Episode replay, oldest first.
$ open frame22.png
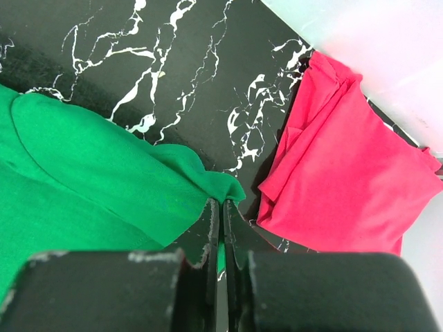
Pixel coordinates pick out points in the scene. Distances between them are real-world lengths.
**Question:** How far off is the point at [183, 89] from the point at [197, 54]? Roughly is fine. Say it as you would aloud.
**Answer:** Four centimetres

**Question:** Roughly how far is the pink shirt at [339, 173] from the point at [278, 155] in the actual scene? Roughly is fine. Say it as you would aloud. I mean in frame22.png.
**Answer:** Seven centimetres

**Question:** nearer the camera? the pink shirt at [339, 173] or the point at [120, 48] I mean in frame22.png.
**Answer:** The point at [120, 48]

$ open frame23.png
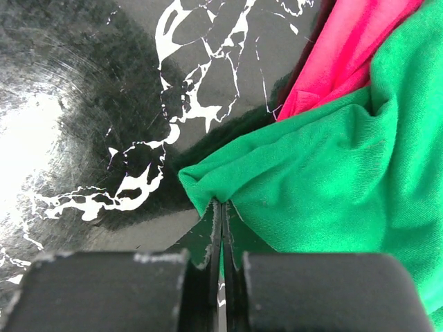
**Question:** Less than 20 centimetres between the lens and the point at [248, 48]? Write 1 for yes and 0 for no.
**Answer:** 1

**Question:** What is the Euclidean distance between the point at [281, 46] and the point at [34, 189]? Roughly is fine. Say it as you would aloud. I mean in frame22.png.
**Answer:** Twenty-eight centimetres

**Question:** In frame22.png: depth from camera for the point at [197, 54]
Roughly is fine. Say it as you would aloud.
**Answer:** Twenty-seven centimetres

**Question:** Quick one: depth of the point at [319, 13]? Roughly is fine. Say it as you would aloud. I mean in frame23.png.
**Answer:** Fourteen centimetres

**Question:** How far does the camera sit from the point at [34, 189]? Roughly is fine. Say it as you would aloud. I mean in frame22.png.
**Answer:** Twenty-two centimetres

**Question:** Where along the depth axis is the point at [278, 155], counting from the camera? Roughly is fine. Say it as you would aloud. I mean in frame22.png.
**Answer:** Thirty centimetres

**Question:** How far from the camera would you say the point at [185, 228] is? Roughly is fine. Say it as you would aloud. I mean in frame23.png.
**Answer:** Fifteen centimetres

